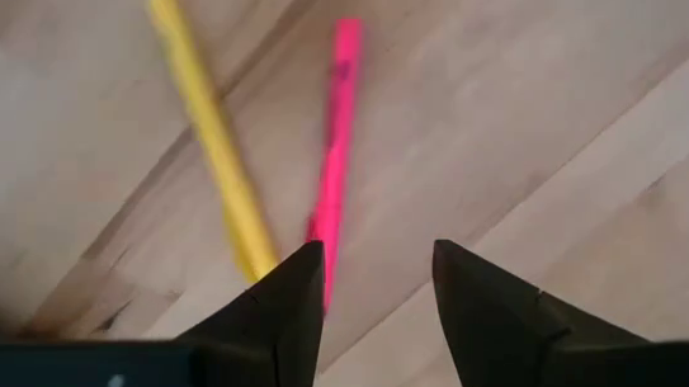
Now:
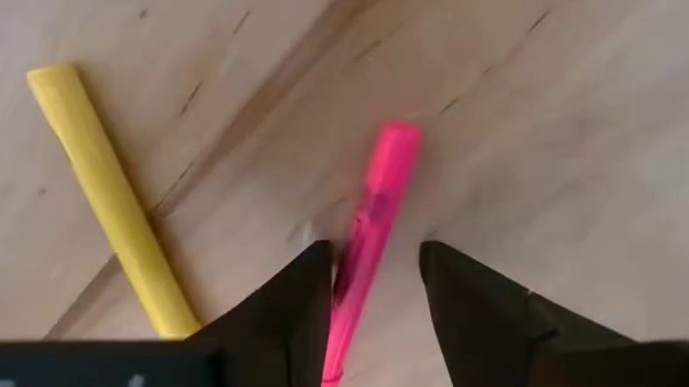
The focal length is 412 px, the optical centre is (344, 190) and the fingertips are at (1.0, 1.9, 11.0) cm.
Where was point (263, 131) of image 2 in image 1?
[289, 37]
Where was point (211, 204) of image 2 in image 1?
[256, 88]
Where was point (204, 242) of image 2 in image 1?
[251, 117]
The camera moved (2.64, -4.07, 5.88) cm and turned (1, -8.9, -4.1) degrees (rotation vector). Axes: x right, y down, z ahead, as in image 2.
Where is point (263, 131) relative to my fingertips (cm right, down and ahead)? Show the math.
Same point in image 1: (289, 37)
Lens distortion: small
Corrected for the turn = (289, 37) rotated by (-1, 8.9, 4.1) degrees = (364, 45)
Shift in x = 364 - 263 = 101 px
Pixels from centre = 364 - 344 = 20 px
Depth = (focal length * move right - pixels from centre * move ahead) / shift = (412 * 2.64 - 20 * 5.88) / 101 = (1087.68 - 117.6) / 101 = 970.08 / 101 = 9.6 cm
Right of the camera = (x - centre x) * depth / focal length = (263 - 344) * 9.6 / 412 = -1.9 cm
Down from the camera = (y - centre y) * depth / focal length = (131 - 190) * 9.6 / 412 = -1.4 cm
From the fingertips = (right, down, depth) - fingertips = (-1.9, -1.4, 9.6) - (1.0, 1.9, 11.0) = (-2.9, -3.3, -1.4) cm
Would the fingertips close on that exact spot? no
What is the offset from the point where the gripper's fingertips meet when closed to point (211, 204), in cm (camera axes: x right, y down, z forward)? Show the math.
Same point in image 1: (256, 88)
Lens distortion: small
Corrected for the turn = (256, 88) rotated by (-1, 8.9, 4.1) degrees = (328, 94)
Shift in x = 328 - 211 = 117 px
Pixels from centre = 328 - 344 = -16 px
Depth = (focal length * move right - pixels from centre * move ahead) / shift = (412 * 2.64 - (-16) * 5.88) / 117 = (1087.68 - (-94.08)) / 117 = 1181.76 / 117 = 10.1 cm
Right of the camera = (x - centre x) * depth / focal length = (211 - 344) * 10.1 / 412 = -3.3 cm
Down from the camera = (y - centre y) * depth / focal length = (204 - 190) * 10.1 / 412 = 0.3 cm
From the fingertips = (right, down, depth) - fingertips = (-3.3, 0.3, 10.1) - (1.0, 1.9, 11.0) = (-4.3, -1.6, -0.9) cm
Would the fingertips close on that exact spot? maybe
